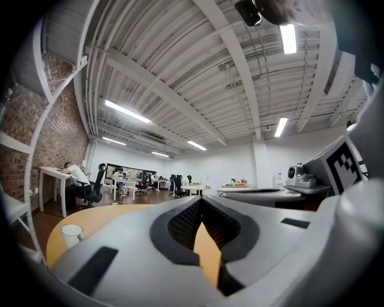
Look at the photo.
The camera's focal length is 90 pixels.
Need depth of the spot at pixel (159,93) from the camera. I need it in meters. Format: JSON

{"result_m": 1.539}

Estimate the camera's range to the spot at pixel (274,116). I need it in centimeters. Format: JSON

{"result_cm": 231.5}

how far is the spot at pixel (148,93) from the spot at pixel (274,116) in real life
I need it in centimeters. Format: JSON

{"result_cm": 371.8}

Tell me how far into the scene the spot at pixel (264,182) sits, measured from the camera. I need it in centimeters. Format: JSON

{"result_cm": 297.4}

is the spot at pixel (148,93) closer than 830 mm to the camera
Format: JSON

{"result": false}

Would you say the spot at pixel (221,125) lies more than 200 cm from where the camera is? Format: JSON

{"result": true}

